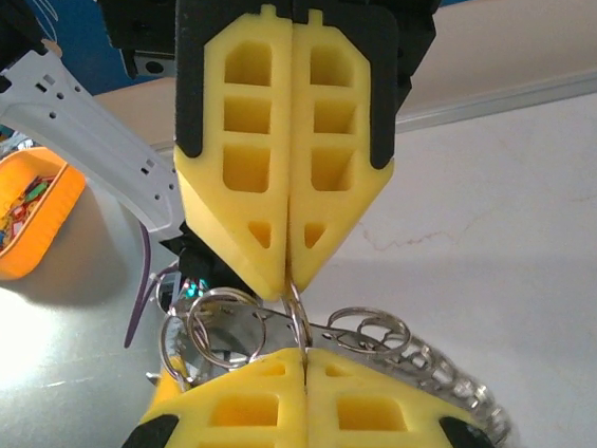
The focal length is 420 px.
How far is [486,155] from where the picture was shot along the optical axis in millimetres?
575

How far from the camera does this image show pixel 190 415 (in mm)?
64

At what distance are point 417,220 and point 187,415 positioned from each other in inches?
19.93

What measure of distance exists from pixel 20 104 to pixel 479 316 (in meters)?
0.474

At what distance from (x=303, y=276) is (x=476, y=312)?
41.4 centimetres

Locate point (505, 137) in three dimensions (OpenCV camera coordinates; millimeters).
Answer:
(296, -123, 587)

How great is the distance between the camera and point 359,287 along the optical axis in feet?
1.646

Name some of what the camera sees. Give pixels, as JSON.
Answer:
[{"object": "keyring", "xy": [298, 317]}]

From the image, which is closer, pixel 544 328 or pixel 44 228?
pixel 544 328

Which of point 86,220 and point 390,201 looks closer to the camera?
point 390,201

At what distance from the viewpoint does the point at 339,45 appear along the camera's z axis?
97mm

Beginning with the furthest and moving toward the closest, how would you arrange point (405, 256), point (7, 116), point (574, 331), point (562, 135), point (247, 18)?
point (562, 135), point (405, 256), point (574, 331), point (7, 116), point (247, 18)

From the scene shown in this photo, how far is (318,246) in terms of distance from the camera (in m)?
0.095

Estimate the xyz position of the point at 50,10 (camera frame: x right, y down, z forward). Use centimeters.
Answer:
(-34.6, -29.8, 57.4)

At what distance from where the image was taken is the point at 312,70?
0.329 feet

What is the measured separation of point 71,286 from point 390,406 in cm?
64.8

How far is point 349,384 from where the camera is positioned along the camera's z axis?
2.92 inches

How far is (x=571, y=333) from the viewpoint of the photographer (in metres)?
0.414
